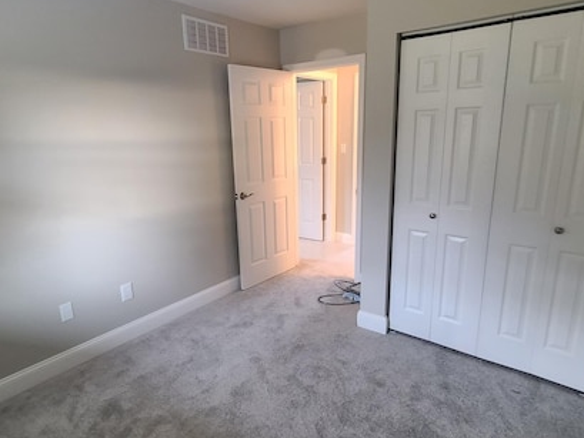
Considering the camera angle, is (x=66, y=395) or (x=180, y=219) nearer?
(x=66, y=395)

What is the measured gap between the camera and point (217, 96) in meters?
3.10

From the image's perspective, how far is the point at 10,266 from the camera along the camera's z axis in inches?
82.2

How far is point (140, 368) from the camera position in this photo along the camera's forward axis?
7.83 ft

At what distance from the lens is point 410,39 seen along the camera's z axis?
2293 millimetres

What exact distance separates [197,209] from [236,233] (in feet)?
1.65

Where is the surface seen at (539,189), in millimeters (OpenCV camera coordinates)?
(1330, -162, 2050)

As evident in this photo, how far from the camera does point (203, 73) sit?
2.96m

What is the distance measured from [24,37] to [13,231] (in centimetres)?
107

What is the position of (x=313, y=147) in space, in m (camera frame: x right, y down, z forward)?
(0.27, -0.90, 4.75)

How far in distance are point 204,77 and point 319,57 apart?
1.07 meters

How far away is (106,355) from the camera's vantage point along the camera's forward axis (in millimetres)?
2528

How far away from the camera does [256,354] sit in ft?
8.28

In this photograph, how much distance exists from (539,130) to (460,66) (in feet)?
1.82

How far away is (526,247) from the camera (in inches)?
84.2

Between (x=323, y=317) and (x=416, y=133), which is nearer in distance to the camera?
(x=416, y=133)

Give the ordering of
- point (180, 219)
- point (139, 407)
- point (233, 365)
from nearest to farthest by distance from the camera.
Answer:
point (139, 407), point (233, 365), point (180, 219)

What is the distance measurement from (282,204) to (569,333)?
2.46 m

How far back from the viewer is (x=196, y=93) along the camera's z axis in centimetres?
294

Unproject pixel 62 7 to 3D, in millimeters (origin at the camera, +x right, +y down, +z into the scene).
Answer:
(-1331, -1221, 2144)

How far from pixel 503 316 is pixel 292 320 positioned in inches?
57.7

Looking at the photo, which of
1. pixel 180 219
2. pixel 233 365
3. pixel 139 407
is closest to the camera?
pixel 139 407

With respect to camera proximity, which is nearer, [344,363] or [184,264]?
[344,363]
